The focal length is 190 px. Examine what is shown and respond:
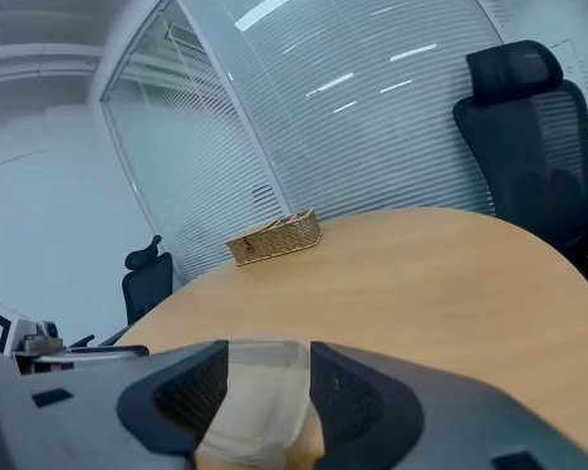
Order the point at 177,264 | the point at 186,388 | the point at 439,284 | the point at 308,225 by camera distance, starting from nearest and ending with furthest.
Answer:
the point at 186,388 < the point at 439,284 < the point at 308,225 < the point at 177,264

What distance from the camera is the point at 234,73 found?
0.692 metres

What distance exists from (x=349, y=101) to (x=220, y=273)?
81.1cm

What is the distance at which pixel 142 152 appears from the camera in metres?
1.036

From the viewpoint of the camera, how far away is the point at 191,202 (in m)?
1.040

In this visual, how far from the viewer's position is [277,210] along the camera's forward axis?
34.66 inches

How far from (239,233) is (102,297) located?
118.3 cm

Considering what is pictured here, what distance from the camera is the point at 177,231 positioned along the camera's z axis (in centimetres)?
118.6

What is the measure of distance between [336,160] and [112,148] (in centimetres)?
174.5

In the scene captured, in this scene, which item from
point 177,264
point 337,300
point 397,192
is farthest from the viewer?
point 177,264

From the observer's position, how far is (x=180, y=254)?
4.167 ft

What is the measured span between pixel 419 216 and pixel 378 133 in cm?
36.5

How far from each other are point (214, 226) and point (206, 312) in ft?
2.407

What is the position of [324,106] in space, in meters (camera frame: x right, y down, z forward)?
(0.129, -0.493, 0.664)

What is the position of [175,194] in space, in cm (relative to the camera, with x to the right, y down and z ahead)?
(-75.4, -27.5, 106.5)

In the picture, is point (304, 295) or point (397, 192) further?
point (397, 192)

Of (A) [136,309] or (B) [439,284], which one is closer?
(B) [439,284]

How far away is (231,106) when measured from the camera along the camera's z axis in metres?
0.757

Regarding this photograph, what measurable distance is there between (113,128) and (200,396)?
78.15 inches

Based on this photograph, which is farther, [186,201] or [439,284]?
[186,201]

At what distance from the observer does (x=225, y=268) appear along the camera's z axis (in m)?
0.707

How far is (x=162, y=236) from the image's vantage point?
1274mm

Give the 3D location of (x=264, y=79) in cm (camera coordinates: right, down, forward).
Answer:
(-10.3, -65.7, 67.8)
